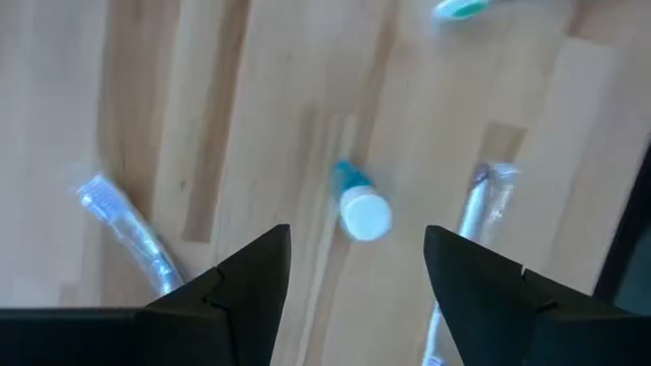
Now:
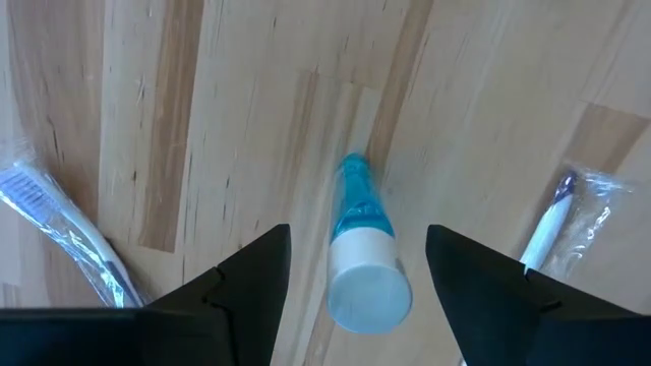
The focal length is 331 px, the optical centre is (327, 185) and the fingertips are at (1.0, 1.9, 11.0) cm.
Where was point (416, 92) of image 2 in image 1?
[381, 116]
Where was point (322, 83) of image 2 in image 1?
[319, 114]
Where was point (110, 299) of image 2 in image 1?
[159, 284]
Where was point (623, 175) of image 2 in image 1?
[517, 163]
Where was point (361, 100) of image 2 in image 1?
[345, 123]
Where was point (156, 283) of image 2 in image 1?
[195, 268]
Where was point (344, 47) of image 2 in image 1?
[332, 89]
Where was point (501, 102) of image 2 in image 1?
[434, 122]
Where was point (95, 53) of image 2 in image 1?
[161, 97]
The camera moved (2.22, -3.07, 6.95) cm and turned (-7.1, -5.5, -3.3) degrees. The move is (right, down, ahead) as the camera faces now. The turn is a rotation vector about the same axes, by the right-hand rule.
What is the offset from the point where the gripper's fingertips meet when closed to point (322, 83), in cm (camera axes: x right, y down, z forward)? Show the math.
Same point in image 1: (319, 114)
Lens distortion: small
Corrected for the turn = (319, 114) rotated by (7.1, 5.5, 3.3) degrees = (357, 70)
Parallax in x = 357 − 322 = 35 px
Pixels from centre = 357 − 327 = 30 px
Depth = (focal length × move right − pixels from centre × move ahead) ÷ parallax = (331 × 2.22 − 30 × 6.95) ÷ 35 = (734.82 − 208.5) ÷ 35 = 526.32 ÷ 35 = 15.0 cm
Right of the camera = (x − centre x) × depth ÷ focal length = (322 − 327) × 15.0 ÷ 331 = -0.2 cm
Down from the camera = (y − centre y) × depth ÷ focal length = (83 − 185) × 15.0 ÷ 331 = -4.6 cm
Offset = (right, down, depth) − fingertips = (-0.2, -4.6, 15.0) − (1.0, 1.9, 11.0) = (-1.2, -6.5, 4.0) cm
Between the fingers? no
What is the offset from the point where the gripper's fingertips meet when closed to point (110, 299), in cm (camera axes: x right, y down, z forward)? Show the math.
Same point in image 1: (159, 284)
Lens distortion: small
Corrected for the turn = (159, 284) rotated by (7.1, 5.5, 3.3) degrees = (197, 229)
Parallax in x = 197 − 110 = 87 px
Pixels from centre = 197 − 327 = -130 px
Depth = (focal length × move right − pixels from centre × move ahead) ÷ parallax = (331 × 2.22 − (-130) × 6.95) ÷ 87 = (734.82 − (-903.5)) ÷ 87 = 1638.32 ÷ 87 = 18.8 cm
Right of the camera ≈ -12.5 cm
Down from the camera ≈ 6.6 cm
Offset = (right, down, depth) − fingertips = (-12.5, 6.6, 18.8) − (1.0, 1.9, 11.0) = (-13.5, 4.7, 7.8) cm
Between the fingers? no
